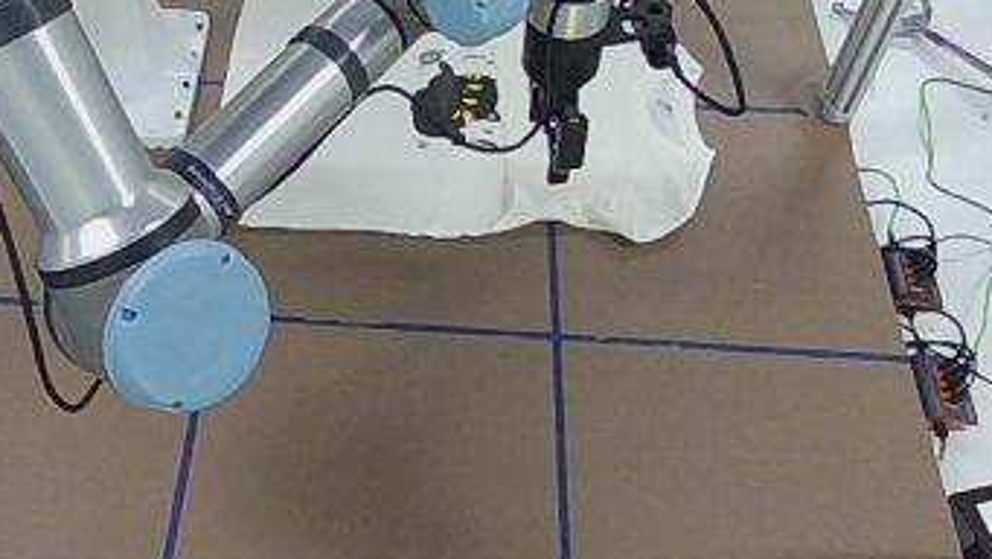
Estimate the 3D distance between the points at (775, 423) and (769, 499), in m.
0.095
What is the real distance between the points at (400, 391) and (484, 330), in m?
0.130
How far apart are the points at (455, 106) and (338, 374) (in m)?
0.461
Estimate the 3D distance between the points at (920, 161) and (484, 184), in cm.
67.5
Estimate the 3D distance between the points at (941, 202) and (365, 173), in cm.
81.3
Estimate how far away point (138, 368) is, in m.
0.682
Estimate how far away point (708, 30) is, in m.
1.554
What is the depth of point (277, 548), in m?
1.080
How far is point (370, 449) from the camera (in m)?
1.148
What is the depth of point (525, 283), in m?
1.277
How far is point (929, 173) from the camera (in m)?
1.526
